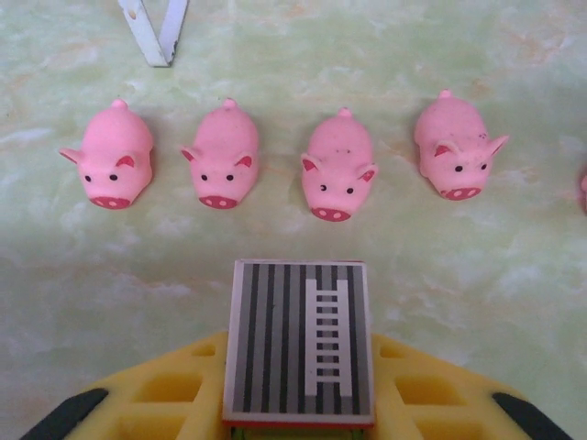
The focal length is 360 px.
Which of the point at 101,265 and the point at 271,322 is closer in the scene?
the point at 271,322

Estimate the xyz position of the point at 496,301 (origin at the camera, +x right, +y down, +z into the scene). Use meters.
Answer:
(0.087, 0.035, 0.154)

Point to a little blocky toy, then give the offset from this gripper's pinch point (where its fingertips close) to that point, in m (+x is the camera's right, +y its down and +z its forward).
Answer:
[298,340], offset (0.000, -0.008, -0.031)

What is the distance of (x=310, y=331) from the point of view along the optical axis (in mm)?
65

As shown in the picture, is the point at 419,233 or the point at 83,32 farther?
the point at 83,32

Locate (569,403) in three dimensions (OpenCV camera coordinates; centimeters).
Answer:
(10.6, 7.1, 13.8)

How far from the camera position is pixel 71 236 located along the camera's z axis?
16.9 cm

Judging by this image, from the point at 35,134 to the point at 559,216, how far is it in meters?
0.27

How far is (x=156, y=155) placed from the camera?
0.19 meters

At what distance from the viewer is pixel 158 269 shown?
162mm

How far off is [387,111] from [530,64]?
0.09 m

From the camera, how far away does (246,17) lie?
8.95 inches

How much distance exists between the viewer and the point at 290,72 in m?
0.21

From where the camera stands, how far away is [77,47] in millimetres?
219

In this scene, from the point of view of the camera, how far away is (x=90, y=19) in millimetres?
229

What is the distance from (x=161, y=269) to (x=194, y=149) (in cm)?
5.6

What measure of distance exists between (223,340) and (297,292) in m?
0.03

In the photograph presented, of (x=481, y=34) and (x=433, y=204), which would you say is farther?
(x=481, y=34)
